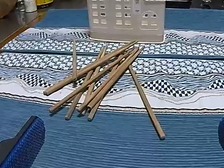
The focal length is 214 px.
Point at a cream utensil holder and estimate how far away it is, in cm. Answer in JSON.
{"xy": [125, 13], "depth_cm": 49.6}
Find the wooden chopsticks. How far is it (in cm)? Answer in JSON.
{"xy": [112, 80], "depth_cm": 36.9}
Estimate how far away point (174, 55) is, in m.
0.457
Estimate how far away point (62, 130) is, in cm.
28.0
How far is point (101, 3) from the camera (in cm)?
49.9
